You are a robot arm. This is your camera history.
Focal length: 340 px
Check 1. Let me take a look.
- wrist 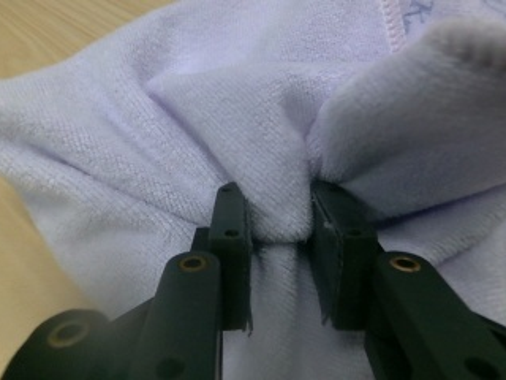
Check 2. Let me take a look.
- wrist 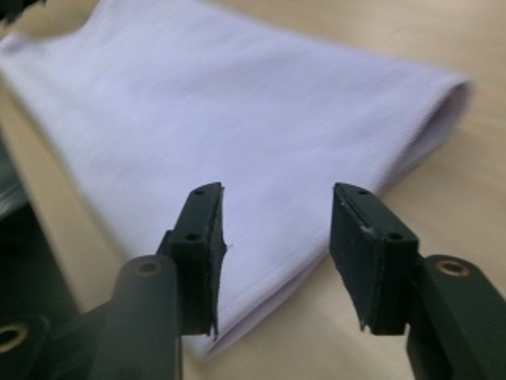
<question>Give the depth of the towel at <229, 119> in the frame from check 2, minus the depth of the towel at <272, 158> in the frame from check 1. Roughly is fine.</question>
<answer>15 cm.</answer>
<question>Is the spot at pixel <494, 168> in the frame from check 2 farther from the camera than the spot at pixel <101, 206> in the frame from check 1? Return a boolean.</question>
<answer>True</answer>
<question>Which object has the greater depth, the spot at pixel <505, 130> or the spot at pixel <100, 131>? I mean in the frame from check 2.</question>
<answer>The spot at pixel <100, 131>.</answer>
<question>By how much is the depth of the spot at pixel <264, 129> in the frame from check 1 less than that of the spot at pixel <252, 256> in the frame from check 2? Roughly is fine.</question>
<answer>7 cm.</answer>
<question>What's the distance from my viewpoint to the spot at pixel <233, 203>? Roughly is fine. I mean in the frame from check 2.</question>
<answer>Roughly 20 cm.</answer>
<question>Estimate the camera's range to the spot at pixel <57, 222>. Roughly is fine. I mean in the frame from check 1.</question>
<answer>Roughly 12 cm.</answer>
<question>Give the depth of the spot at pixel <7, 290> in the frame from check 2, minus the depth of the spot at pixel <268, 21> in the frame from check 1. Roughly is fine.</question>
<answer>11 cm.</answer>
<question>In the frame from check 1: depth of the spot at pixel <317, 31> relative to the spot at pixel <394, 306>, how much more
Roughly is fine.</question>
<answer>Roughly 8 cm.</answer>
